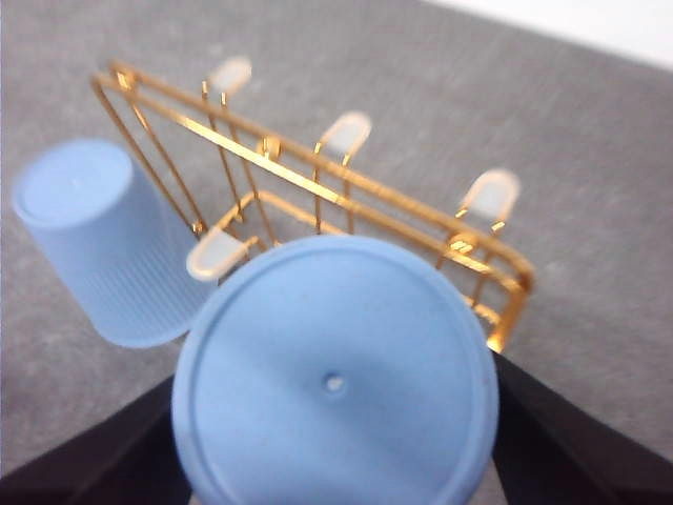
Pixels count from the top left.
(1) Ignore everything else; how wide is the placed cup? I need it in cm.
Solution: 6.6 cm.
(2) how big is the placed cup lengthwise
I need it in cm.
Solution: 12.6 cm.
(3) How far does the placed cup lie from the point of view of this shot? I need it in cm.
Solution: 22.2 cm.
